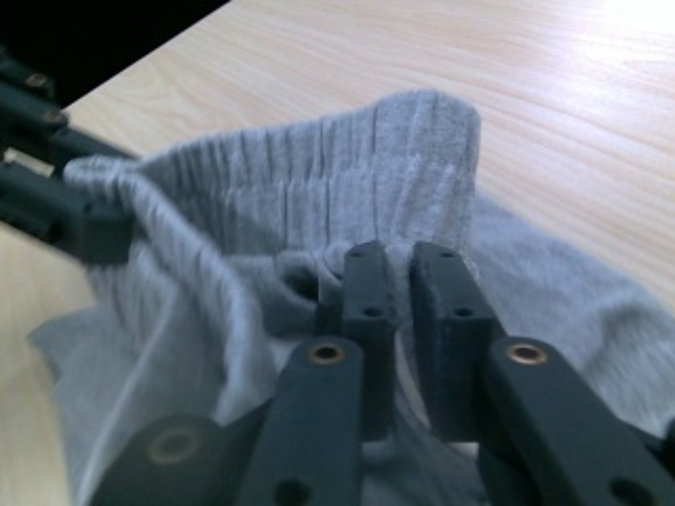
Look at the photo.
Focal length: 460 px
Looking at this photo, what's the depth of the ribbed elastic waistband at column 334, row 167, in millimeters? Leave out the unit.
158
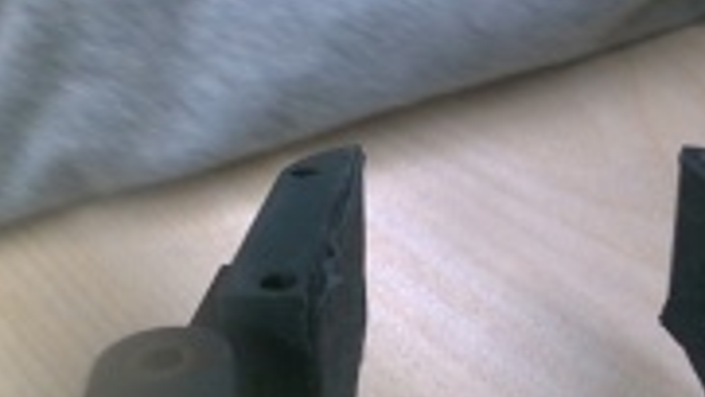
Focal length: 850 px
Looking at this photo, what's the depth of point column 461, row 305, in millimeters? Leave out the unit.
136
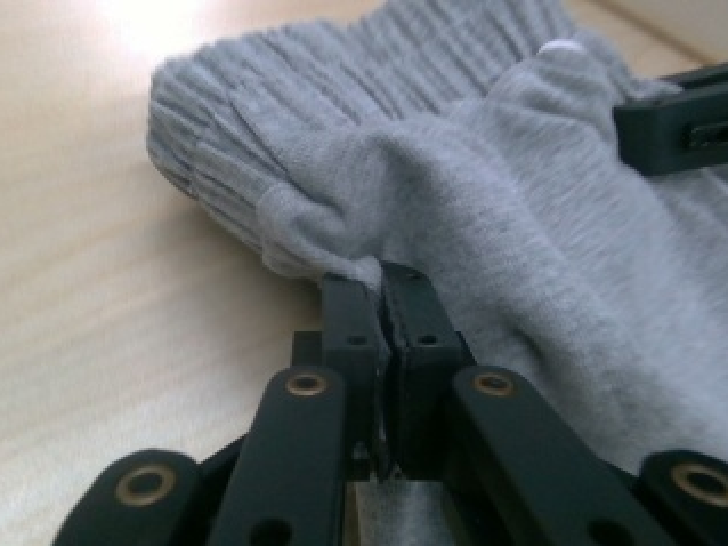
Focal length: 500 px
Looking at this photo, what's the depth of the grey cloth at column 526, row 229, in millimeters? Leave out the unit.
97
